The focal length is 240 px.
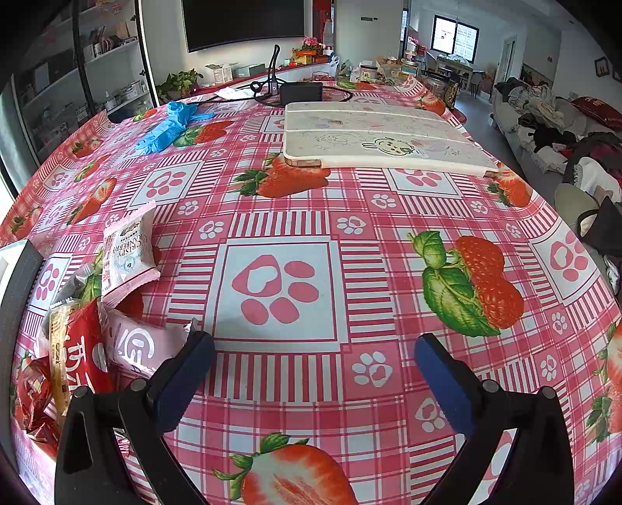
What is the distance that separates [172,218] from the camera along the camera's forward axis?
6.54 inches

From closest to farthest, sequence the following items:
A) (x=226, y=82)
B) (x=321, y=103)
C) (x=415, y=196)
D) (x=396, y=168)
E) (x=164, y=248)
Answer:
(x=164, y=248)
(x=415, y=196)
(x=396, y=168)
(x=321, y=103)
(x=226, y=82)

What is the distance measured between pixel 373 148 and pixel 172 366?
0.228 metres

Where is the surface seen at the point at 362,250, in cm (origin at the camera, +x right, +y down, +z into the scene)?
(3.1, -0.9, 14.5)

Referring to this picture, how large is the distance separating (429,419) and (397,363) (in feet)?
0.114

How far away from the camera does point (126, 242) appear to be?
12.8 cm

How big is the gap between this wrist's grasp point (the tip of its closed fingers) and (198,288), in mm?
73

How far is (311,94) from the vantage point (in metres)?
0.299

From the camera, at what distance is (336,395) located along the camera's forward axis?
0.098 meters

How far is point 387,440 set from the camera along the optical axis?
84 millimetres

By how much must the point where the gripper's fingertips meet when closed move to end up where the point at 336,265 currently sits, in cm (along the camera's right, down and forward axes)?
(1.2, -3.7, 1.0)

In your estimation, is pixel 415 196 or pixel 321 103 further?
pixel 321 103

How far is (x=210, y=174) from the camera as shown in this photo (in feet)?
0.658

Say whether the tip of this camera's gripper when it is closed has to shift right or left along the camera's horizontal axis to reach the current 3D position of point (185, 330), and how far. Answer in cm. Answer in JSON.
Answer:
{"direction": "left", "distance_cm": 6.8}

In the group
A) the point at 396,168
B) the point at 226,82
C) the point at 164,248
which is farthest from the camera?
the point at 226,82

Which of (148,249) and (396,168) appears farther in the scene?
(396,168)

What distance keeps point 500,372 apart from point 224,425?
148 mm

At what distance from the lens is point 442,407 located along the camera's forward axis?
72 millimetres

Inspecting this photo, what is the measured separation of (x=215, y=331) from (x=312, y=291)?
0.185 ft

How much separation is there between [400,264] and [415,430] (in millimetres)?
95

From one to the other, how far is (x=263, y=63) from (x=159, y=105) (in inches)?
50.43

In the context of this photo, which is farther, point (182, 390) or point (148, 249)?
point (148, 249)

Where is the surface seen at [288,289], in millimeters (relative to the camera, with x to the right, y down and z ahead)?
(-14, 13, 130)

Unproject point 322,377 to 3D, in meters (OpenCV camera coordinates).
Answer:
(0.004, 0.052, 0.103)

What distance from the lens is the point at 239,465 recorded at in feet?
0.250

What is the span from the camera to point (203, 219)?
0.164 m

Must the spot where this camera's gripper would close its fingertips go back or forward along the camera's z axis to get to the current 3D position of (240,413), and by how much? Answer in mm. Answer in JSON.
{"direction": "back", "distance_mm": 37}
